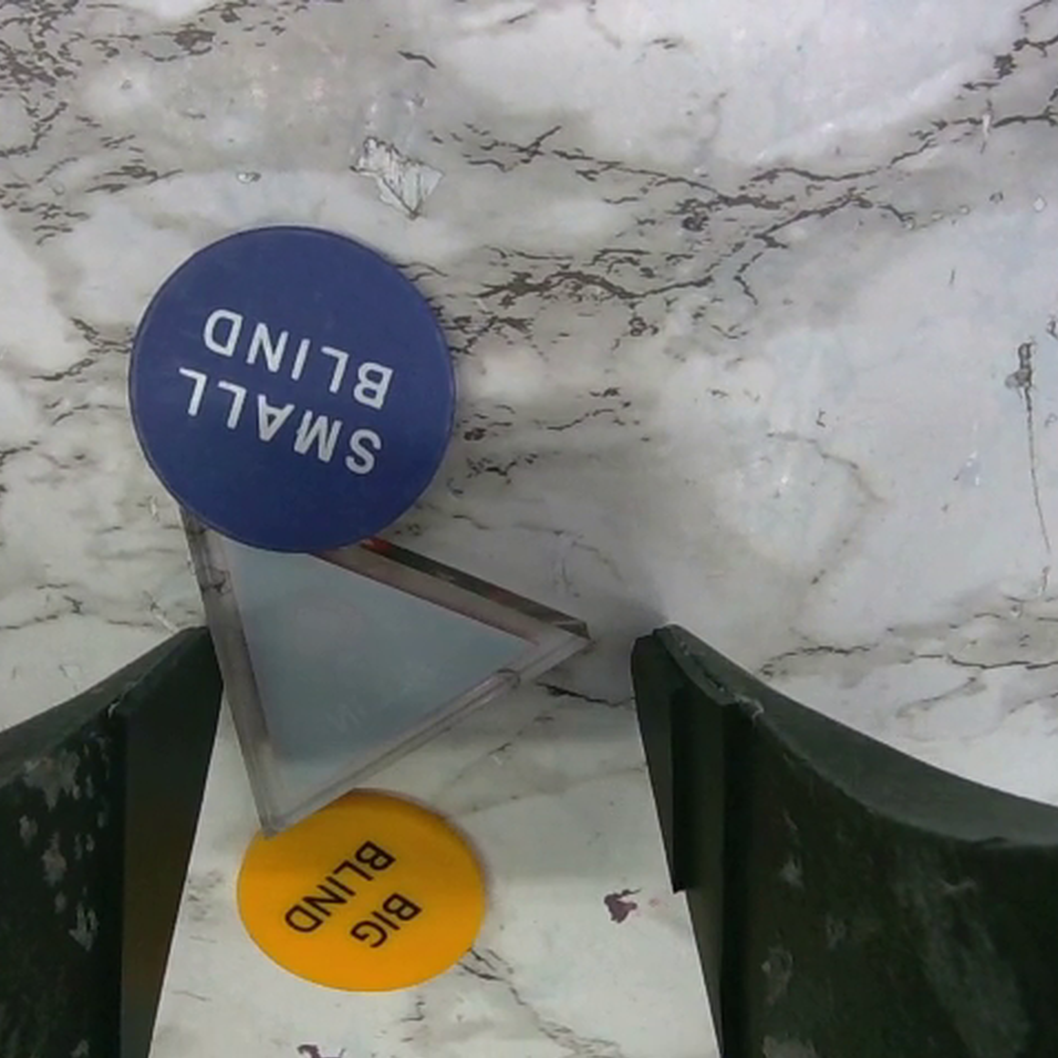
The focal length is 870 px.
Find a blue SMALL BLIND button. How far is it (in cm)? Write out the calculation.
Pixel: (291, 386)
Edges: (131, 390), (452, 390)
Span in the image = 452 - 131 = 321 px
Physical span ≈ 4.5 cm
Depth = focal length × physical span / span in the image = 870 × 4.5 / 321 = 12.2 cm
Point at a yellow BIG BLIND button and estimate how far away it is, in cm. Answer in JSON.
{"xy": [366, 897], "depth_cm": 17.0}
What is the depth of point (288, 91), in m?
0.118
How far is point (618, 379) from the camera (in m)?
0.134
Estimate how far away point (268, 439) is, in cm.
12.5
